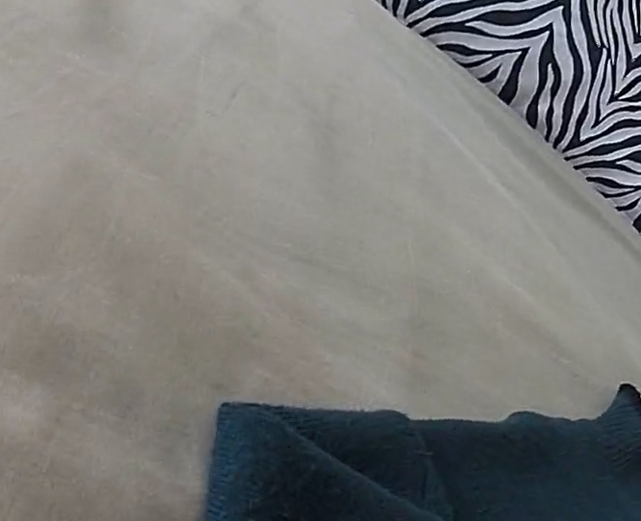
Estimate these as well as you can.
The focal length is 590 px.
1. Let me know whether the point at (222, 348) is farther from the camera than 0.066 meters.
yep
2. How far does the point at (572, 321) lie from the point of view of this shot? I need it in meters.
0.297
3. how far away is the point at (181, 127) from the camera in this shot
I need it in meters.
0.200
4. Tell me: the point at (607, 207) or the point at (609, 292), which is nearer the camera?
point at (609, 292)
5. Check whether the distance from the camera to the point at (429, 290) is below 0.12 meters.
nope
